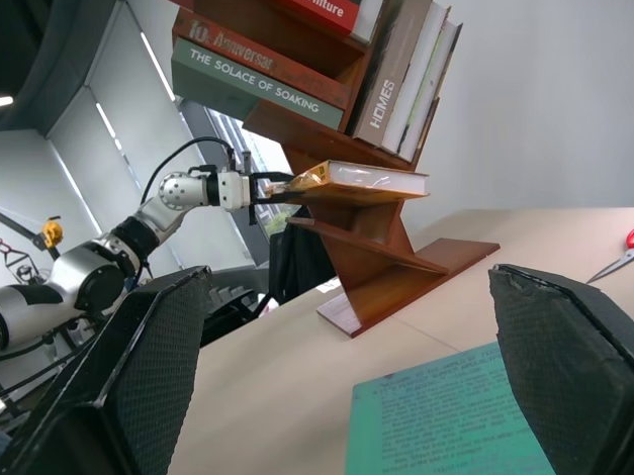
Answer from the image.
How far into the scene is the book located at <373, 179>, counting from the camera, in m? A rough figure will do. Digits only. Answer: 0.50
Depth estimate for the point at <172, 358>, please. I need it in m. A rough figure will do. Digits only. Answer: 0.08
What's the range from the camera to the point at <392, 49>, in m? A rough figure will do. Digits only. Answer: 0.53
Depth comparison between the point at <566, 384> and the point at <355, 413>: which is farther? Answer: point at <355, 413>
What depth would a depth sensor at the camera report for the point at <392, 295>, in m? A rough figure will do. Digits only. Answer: 0.61
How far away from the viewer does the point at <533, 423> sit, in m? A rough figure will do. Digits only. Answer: 0.08
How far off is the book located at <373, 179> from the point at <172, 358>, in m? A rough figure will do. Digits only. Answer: 0.45
